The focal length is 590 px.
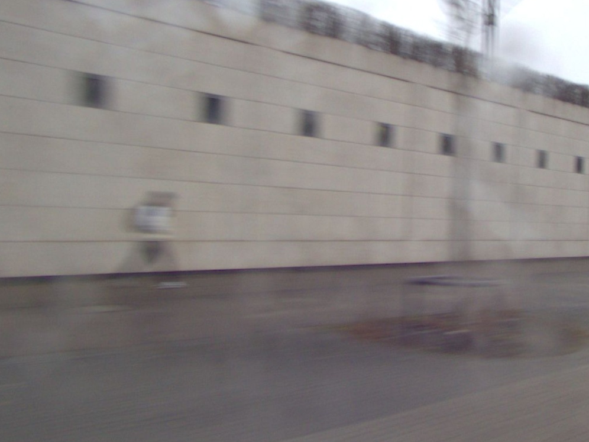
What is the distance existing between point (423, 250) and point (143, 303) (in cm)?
926

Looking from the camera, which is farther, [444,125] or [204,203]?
[444,125]

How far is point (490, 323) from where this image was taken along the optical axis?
7333 mm

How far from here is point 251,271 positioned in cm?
1320

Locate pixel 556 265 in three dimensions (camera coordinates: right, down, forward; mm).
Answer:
(7922, 1290, 16936)

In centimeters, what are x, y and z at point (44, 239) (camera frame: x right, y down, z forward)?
(-438, 33, 1116)

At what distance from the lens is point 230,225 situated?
42.9 ft

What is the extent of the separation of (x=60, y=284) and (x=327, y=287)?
4.68 meters

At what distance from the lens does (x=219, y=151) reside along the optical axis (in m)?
12.9

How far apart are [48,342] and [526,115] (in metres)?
15.0

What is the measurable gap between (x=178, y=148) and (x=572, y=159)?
14.5 meters

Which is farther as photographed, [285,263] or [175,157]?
[285,263]

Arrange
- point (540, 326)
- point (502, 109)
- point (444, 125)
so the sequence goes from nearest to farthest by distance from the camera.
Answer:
point (540, 326) → point (444, 125) → point (502, 109)

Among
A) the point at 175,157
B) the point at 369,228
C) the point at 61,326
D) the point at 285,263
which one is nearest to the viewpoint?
the point at 61,326

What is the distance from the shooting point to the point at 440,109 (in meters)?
16.5

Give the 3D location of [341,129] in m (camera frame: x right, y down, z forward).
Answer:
(1.18, -2.17, 14.60)

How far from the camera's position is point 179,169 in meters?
12.5

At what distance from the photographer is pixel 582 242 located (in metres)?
20.6

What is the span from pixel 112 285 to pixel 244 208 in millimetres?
3591

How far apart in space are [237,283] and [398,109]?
23.0ft

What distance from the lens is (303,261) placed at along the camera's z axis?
14036 mm

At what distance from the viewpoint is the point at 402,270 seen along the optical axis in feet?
47.2

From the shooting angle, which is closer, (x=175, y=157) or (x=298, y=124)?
(x=175, y=157)
